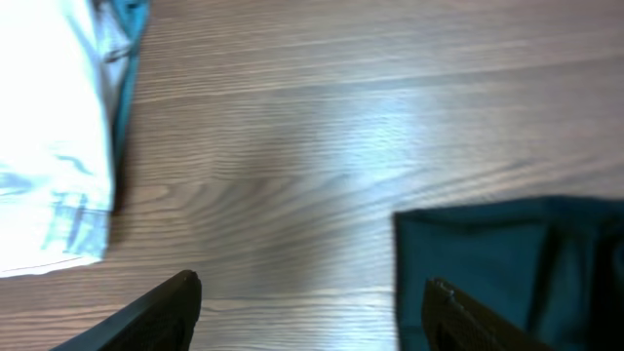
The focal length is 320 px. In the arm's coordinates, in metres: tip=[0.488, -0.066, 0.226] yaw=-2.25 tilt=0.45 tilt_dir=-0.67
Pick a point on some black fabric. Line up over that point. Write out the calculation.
Black fabric: at (527, 253)
Going straight down, the gripper lands at: (313, 207)
Gap right in the image ≈ 0.220 m
Gap up in the image ≈ -0.045 m
Image right, in the arm's axes = (cos(yaw), sin(yaw)) = (cos(-2.25), sin(-2.25)) = (-0.628, -0.778)
Image up, in the arm's axes = (-sin(yaw), cos(yaw)) = (0.778, -0.628)
Move = gap right * image right + gap up * image up = 0.220 * (-0.628, -0.778) + (-0.045) * (0.778, -0.628) = (-0.173, -0.143) m
New position = tip + move = (0.488, -0.066) + (-0.173, -0.143) = (0.315, -0.209) m
Distance to move = sqrt((-0.173)^2 + (-0.143)^2) = 0.224 m
Lined up to begin with (within 0.02 m)? 0.224 >= 0.02, so no
